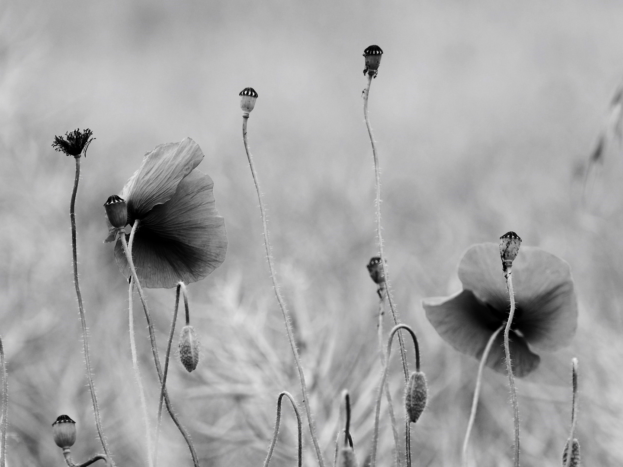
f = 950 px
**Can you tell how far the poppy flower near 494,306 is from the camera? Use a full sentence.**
Seen from the camera, the poppy flower near 494,306 lies at a depth of 39.9 cm.

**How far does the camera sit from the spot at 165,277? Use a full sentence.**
The z-distance from the camera to the spot at 165,277 is 37.7 cm.

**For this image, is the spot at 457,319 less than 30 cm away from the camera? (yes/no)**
No

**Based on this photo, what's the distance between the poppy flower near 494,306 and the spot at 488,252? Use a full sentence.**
The vector from the poppy flower near 494,306 to the spot at 488,252 has a length of 3.0 cm.

